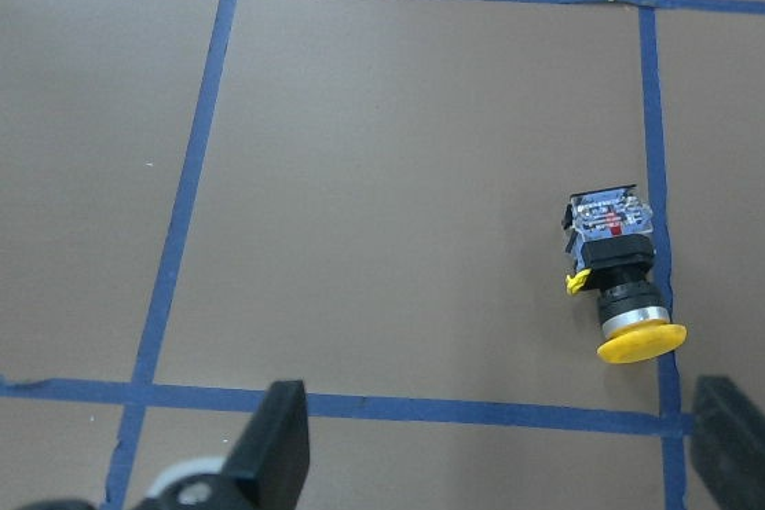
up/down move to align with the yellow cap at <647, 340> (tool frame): 0.024 m down
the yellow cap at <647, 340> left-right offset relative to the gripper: 0.068 m right
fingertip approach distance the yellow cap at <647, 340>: 0.108 m
